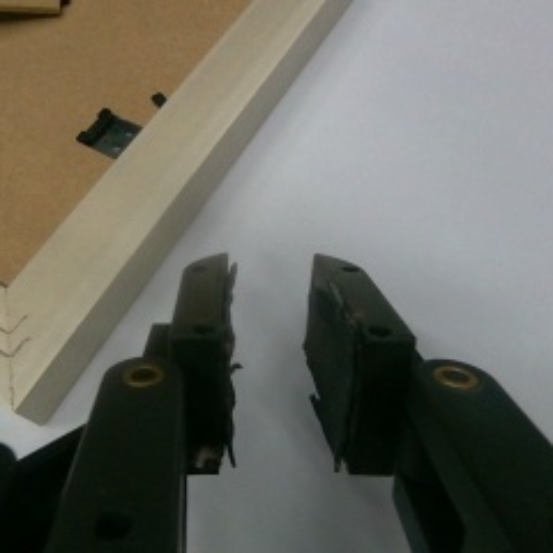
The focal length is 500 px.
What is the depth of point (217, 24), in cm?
18.4
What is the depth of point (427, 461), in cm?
6.6
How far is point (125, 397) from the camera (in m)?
0.066
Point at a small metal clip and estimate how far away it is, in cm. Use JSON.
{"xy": [109, 130], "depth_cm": 16.6}
